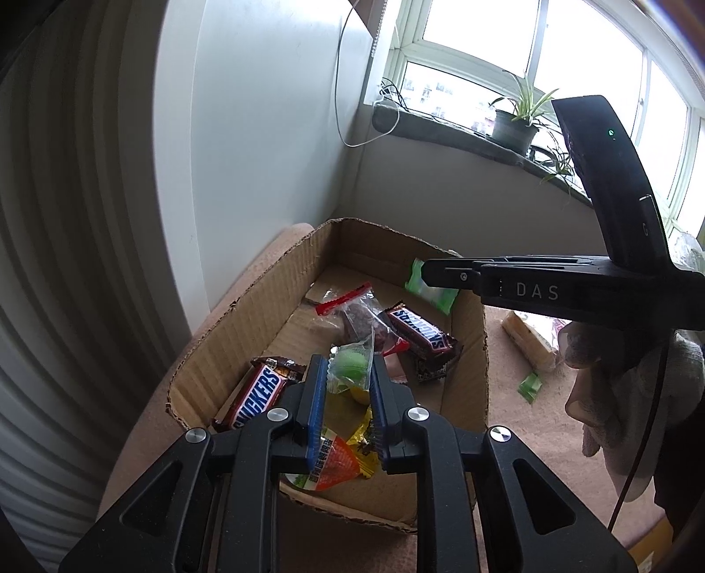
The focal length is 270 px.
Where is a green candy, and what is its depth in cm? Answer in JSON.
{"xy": [350, 366], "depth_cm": 11.2}
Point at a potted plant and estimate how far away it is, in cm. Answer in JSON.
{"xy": [516, 124], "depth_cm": 55.6}
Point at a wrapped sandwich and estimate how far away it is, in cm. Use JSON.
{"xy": [529, 335], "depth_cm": 25.7}
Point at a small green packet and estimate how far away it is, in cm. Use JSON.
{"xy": [530, 387], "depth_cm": 22.8}
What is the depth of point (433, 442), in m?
0.065
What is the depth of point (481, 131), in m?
1.145
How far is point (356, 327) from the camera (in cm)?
21.3
